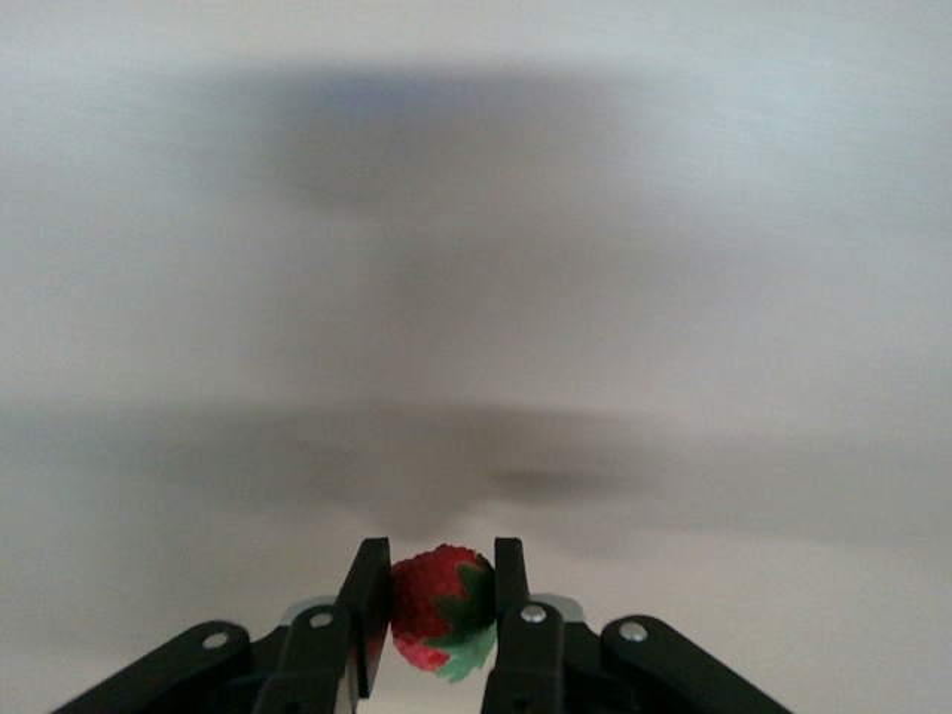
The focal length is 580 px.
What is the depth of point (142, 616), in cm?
24.3
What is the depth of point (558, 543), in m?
0.201
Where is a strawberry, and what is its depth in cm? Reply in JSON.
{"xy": [442, 607], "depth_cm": 13.9}
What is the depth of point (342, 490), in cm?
20.4
